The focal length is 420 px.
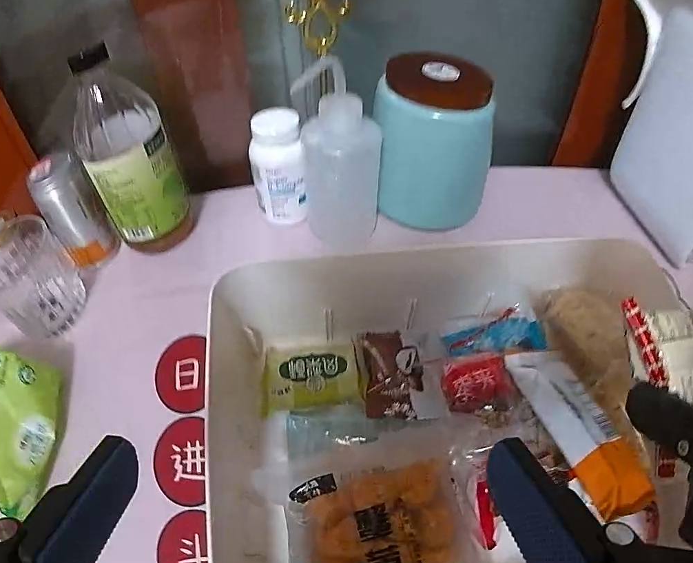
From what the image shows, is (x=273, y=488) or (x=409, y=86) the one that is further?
(x=409, y=86)

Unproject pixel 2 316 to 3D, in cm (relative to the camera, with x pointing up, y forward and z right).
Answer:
(-2.7, 32.2, -34.3)

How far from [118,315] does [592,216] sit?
48.8cm

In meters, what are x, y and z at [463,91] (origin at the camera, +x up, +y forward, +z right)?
(0.145, 0.293, 0.091)

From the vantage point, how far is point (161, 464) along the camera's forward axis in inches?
9.98

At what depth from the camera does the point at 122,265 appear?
361 millimetres

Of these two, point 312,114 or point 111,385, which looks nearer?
point 111,385

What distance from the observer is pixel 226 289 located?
246mm

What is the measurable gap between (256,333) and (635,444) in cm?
26.7

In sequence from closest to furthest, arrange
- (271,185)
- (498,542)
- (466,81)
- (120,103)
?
(498,542) < (120,103) < (466,81) < (271,185)

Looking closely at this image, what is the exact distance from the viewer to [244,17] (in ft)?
1.031

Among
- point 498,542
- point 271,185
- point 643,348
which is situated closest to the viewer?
point 643,348

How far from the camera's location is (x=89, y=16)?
0.266 metres

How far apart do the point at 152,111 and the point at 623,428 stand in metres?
0.407

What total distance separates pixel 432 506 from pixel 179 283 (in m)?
0.271

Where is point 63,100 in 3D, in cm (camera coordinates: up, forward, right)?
(18.5, 31.9, -26.8)

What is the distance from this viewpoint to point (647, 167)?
0.360 m

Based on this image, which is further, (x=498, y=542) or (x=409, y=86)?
(x=409, y=86)

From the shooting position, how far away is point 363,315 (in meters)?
0.297

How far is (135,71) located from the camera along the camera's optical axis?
12.80 inches

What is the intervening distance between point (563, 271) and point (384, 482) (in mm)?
203

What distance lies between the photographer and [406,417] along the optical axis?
0.816 feet

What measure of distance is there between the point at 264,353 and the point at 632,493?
25.8cm
